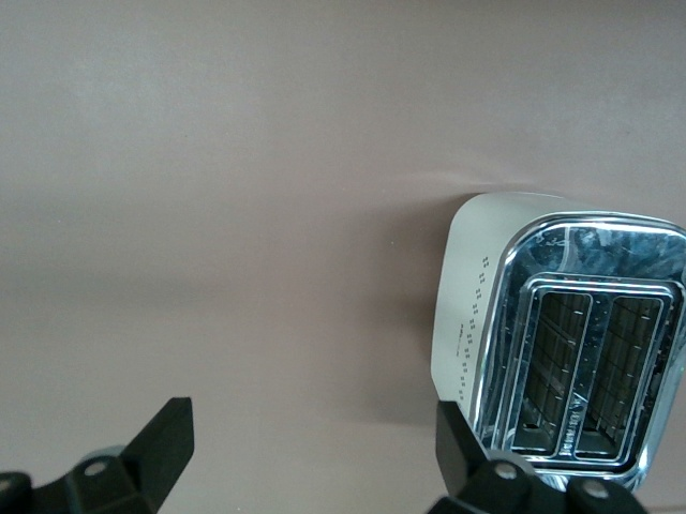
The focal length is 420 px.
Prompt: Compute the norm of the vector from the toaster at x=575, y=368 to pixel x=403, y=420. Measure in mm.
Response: Around 266 mm.

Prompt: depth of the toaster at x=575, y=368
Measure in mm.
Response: Around 314 mm.

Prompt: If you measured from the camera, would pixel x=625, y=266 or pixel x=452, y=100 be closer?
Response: Pixel x=625, y=266.

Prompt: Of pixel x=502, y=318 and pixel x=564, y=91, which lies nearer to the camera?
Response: Pixel x=502, y=318.

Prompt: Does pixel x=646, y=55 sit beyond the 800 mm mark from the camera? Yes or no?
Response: No.

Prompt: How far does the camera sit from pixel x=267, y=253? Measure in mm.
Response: Around 471 mm.

